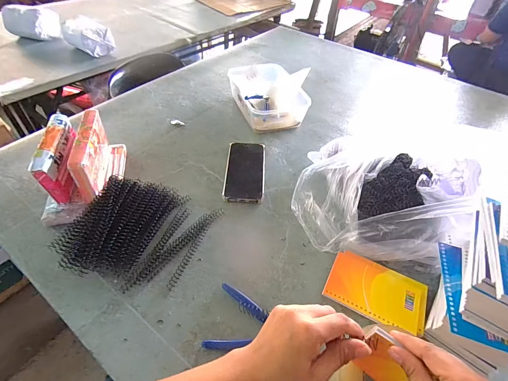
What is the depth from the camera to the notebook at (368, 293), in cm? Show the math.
Edge pixels: (329, 272), (425, 314)
Actual size across the view ≈ 15.5 cm
Apparent size = √((425 − 329)² + (314 − 272)²) = 105 px
Focal length ≈ 280 px
Distance = focal length × actual size ÷ apparent size = 280 × 15.5 ÷ 105 = 41.3 cm
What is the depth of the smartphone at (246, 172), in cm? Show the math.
Edge pixels: (244, 142), (244, 202)
Actual size across the view ≈ 12.5 cm
Apparent size = 202 − 142 = 60 px
Distance = focal length × actual size ÷ apparent size = 280 × 12.5 ÷ 60 = 58.3 cm
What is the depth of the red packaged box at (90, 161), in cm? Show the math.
Edge pixels: (96, 109), (82, 201)
Actual size across the view ≈ 16.8 cm
Apparent size = √((96 − 82)² + (201 − 109)²) = 93 px
Distance = focal length × actual size ÷ apparent size = 280 × 16.8 ÷ 93 = 50.6 cm
